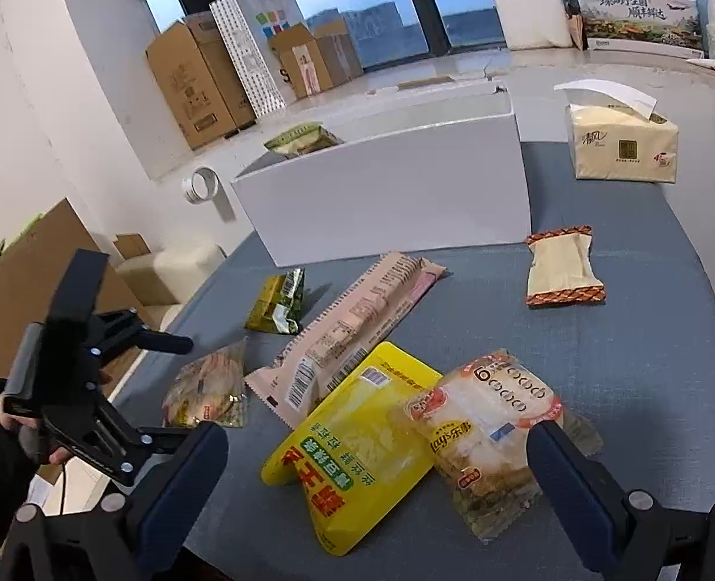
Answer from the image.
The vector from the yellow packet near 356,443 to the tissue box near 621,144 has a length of 0.400 metres.
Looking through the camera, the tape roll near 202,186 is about 0.774 metres away.
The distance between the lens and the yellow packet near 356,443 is 0.186 metres.
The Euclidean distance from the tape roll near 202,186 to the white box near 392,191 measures 0.632 metres.
